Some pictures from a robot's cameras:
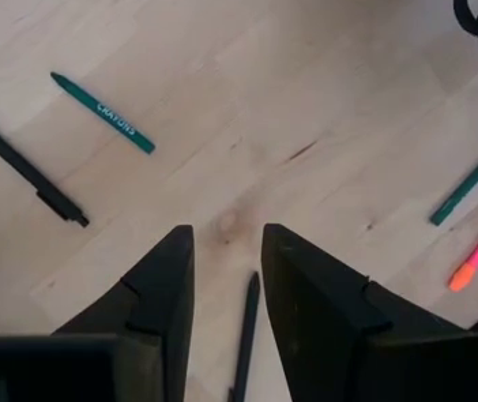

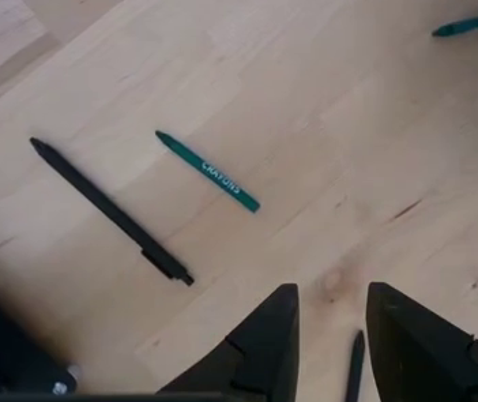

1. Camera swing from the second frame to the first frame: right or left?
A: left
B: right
B
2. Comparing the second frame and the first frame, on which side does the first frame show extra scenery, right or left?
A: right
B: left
A
